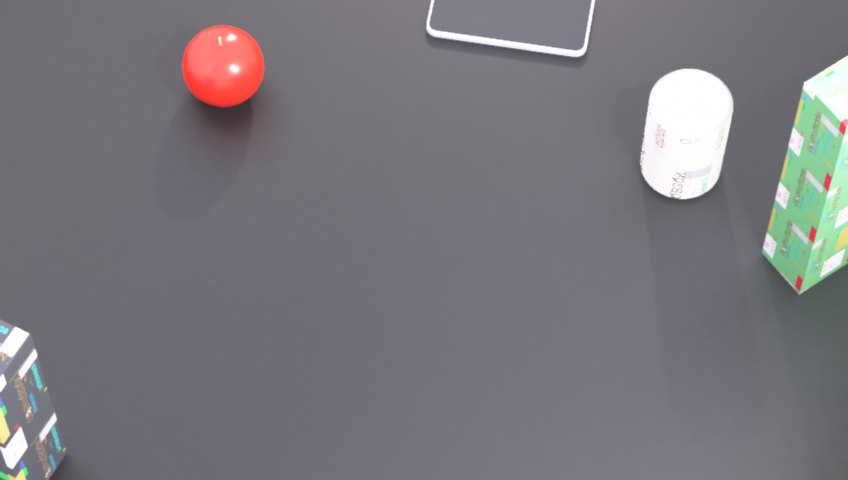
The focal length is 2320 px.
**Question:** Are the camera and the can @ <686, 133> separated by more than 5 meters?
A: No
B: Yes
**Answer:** A

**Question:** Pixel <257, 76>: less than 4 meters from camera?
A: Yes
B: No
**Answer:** A

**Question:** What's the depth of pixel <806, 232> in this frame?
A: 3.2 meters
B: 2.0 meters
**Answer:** B

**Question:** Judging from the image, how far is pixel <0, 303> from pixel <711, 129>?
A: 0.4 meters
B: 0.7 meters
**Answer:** B

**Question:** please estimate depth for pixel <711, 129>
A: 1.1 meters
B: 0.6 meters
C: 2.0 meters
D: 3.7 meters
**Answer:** C

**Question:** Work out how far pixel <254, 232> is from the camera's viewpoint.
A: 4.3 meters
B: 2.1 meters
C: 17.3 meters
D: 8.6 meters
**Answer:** B

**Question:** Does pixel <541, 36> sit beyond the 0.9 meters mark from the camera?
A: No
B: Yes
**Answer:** B

